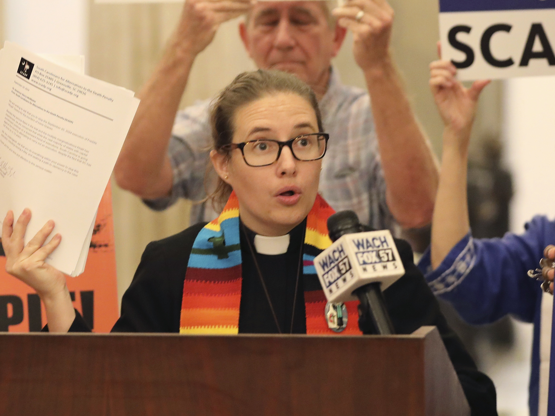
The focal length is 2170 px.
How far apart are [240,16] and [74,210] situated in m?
3.61

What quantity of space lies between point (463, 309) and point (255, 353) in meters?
2.73

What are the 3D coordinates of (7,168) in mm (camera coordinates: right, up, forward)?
(-456, 67, 3636)

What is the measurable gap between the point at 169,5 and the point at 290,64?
3786 mm

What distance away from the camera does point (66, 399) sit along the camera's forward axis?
2.52 meters

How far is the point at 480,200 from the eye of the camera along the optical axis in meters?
9.52

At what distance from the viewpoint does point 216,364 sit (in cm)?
247

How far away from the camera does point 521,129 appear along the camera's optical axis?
9580 millimetres

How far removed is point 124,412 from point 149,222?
702 cm

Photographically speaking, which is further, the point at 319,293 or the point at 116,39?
the point at 116,39

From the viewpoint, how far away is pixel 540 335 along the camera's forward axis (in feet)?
16.4

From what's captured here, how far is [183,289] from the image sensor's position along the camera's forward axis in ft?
12.2

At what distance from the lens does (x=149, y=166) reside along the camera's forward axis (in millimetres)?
5557

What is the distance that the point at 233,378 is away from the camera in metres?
2.46

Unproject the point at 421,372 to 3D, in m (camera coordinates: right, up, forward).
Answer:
(0.16, -0.18, 2.38)

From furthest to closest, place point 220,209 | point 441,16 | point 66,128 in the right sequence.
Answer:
point 441,16
point 220,209
point 66,128

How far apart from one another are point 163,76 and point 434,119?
14.0 ft

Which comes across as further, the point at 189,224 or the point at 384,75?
the point at 189,224

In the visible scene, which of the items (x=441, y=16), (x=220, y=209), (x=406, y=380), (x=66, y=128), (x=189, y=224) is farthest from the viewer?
(x=189, y=224)

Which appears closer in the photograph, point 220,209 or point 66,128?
point 66,128

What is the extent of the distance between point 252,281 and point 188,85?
5.79 m

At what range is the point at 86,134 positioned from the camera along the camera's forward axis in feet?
11.2

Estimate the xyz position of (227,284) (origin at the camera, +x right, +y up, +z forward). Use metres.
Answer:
(-0.09, -0.13, 3.69)
